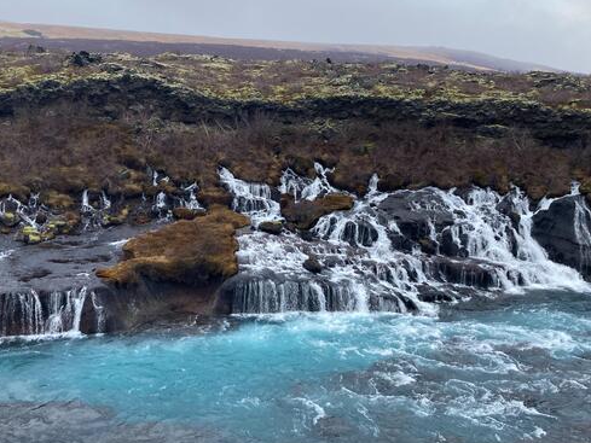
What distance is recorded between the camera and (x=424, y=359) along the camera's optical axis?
24.7m

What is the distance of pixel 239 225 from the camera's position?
38.2 m

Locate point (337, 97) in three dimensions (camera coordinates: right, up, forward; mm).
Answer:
(3935, 11629, 51555)

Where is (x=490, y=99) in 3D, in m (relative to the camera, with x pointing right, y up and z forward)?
(17.10, 10.77, 49.05)

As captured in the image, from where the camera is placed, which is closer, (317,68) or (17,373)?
(17,373)

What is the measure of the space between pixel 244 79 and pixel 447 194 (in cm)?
2906

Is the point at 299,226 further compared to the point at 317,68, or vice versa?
the point at 317,68

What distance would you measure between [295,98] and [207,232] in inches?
895

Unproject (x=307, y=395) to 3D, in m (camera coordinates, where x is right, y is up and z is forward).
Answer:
(0.45, -6.66, 21.78)

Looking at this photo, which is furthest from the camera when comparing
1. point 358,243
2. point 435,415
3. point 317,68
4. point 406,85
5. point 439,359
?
point 317,68

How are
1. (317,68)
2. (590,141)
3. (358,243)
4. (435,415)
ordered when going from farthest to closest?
(317,68) > (590,141) > (358,243) > (435,415)

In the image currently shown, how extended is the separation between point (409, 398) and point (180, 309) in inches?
533

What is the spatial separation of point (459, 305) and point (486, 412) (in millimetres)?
11574

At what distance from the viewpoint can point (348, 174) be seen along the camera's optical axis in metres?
44.6

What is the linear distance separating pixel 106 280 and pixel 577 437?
72.5 ft

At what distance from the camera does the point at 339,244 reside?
122ft

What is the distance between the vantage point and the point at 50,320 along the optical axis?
2764 centimetres

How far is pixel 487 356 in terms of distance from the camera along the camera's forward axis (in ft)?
81.6

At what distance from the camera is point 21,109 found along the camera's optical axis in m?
47.6

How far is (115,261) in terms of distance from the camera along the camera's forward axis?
32.1 m

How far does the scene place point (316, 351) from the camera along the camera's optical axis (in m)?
25.6

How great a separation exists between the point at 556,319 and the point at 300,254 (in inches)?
573

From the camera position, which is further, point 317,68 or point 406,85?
point 317,68
